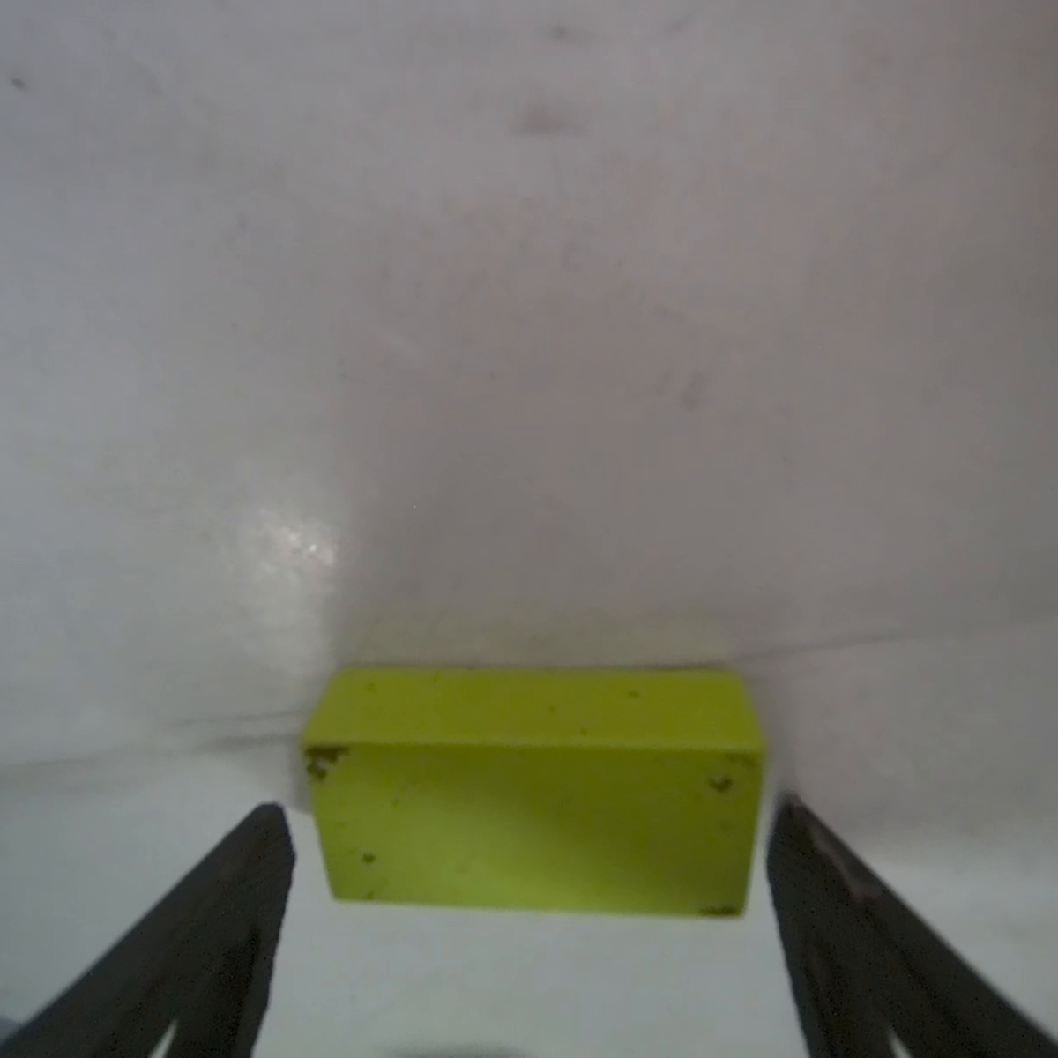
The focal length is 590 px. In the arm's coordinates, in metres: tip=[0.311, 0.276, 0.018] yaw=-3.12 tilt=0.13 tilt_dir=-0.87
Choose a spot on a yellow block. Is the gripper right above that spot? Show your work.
Yellow block: at (502, 787)
Going straight down, the gripper lands at: (519, 839)
Gap right in the picture ≈ -0.002 m
Gap up in the picture ≈ 0.020 m
Picture right, in the arm's axes = (cos(yaw), sin(yaw)) = (cos(-3.12), sin(-3.12)) = (-1.000, -0.022)
Picture up, in the arm's axes = (-sin(yaw), cos(yaw)) = (0.022, -1.000)
Move = gap right · picture right + gap up · picture up = -0.002 · (-1.000, -0.022) + 0.020 · (0.022, -1.000) = (0.002, -0.020) m
Goal = tip + move = (0.311, 0.276) + (0.002, -0.020) = (0.313, 0.256) m
Length of the move = √(0.002² + (-0.020)²) = 0.02010 m
Lined up (within 0.02 m)? 0.02010 ≥ 0.02, so no
